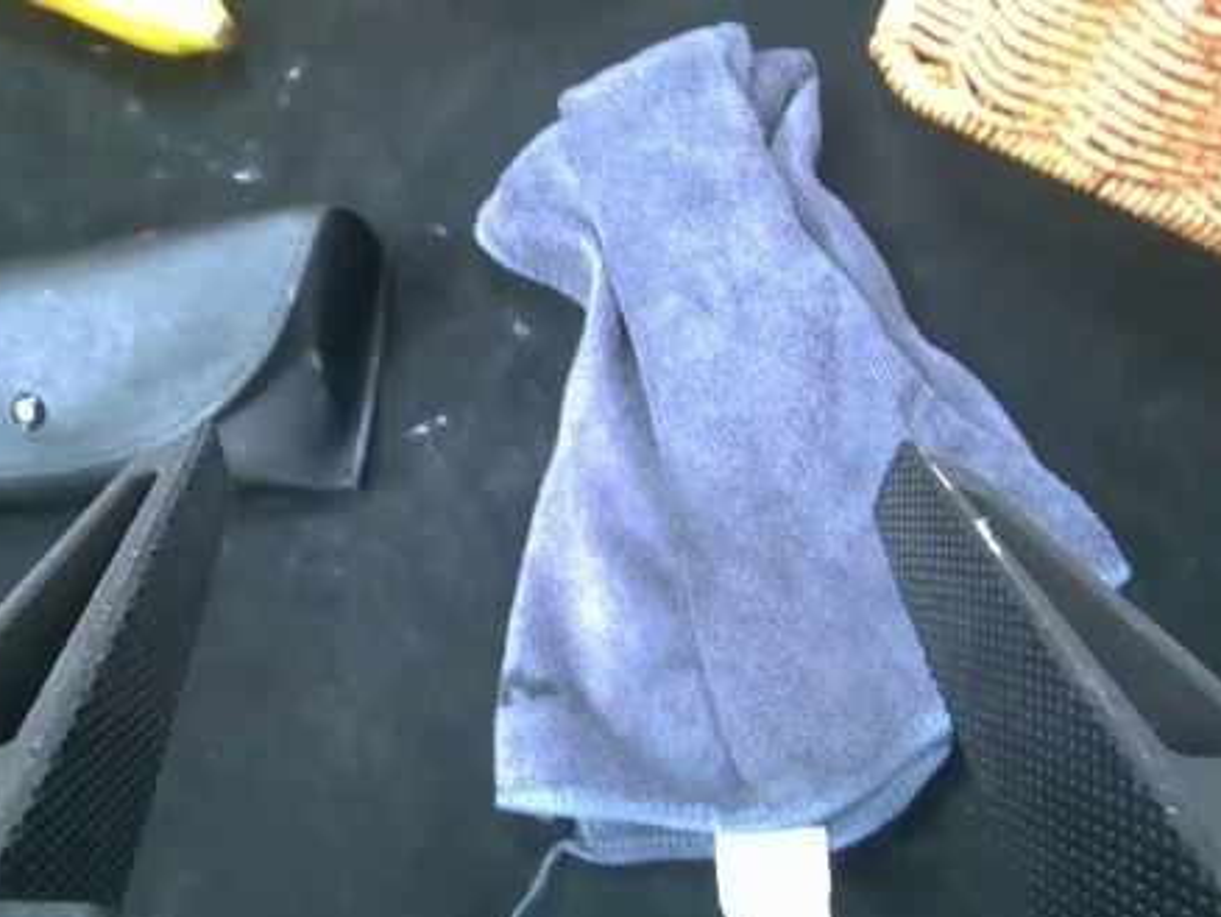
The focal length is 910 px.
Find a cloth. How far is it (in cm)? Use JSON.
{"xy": [723, 709], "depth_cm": 19.0}
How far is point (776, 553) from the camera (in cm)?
18.9
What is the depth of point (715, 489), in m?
0.187
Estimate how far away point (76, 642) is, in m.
0.089
